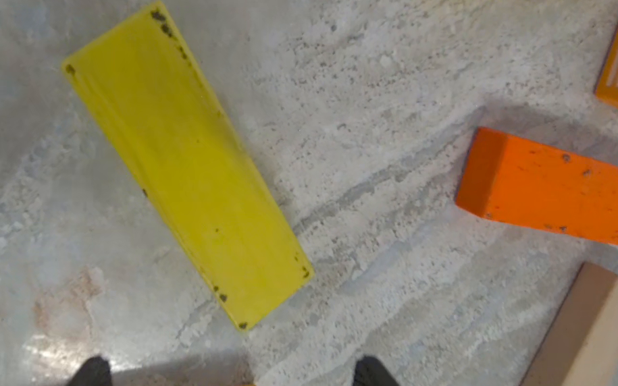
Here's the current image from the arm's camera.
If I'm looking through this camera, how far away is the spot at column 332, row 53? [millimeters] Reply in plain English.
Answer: The spot at column 332, row 53 has a depth from the camera of 141 mm.
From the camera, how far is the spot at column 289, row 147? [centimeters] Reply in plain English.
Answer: The spot at column 289, row 147 sits 14.5 cm from the camera.
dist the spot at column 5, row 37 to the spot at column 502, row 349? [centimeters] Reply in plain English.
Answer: The distance of the spot at column 5, row 37 from the spot at column 502, row 349 is about 21.6 cm.
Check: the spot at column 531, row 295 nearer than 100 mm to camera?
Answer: No.
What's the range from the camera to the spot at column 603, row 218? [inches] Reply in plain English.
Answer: The range from the camera to the spot at column 603, row 218 is 7.9 in.
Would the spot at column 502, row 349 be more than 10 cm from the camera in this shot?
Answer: Yes.
